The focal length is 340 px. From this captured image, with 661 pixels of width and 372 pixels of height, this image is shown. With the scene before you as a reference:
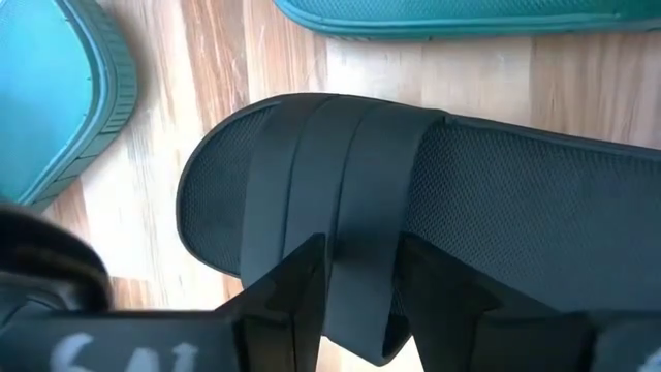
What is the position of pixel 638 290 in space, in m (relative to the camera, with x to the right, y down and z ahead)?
(0.116, 0.038, 0.125)

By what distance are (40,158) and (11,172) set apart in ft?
0.10

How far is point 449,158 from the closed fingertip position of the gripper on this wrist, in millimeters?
50

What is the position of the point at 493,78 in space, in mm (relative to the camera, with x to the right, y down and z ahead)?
(70, -49, 146)

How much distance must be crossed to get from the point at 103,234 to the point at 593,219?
27.6 cm

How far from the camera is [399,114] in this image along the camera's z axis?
111 millimetres

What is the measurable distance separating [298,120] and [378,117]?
0.03 metres

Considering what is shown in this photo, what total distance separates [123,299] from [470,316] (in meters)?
0.25

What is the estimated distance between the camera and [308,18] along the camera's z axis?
0.473 ft

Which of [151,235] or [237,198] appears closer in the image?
[237,198]

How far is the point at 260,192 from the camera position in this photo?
0.12 metres

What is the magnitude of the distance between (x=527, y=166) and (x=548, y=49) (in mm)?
54

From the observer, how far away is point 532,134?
0.414ft

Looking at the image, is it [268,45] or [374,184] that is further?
[268,45]

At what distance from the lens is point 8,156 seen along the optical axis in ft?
0.68

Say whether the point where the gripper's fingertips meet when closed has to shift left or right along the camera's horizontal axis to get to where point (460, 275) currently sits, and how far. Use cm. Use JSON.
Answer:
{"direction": "right", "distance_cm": 1.8}

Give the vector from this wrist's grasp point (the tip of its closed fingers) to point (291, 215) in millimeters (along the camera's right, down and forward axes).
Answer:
(-24, -10, 5)

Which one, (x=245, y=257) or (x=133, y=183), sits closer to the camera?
(x=245, y=257)

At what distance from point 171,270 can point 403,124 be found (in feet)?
0.60

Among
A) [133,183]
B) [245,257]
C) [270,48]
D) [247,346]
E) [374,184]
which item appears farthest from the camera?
[133,183]

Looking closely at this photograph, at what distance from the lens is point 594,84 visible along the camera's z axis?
136 millimetres

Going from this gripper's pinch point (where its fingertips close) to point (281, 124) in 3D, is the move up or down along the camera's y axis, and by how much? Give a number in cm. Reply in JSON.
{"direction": "up", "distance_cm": 4.2}

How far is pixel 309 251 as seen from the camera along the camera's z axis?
8.7cm

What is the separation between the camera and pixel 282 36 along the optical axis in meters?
0.17

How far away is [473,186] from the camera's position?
129 mm

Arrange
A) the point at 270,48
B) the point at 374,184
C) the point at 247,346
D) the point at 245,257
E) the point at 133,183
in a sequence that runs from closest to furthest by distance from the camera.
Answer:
the point at 247,346, the point at 374,184, the point at 245,257, the point at 270,48, the point at 133,183

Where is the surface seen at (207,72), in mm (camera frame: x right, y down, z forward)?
(-70, -65, 185)
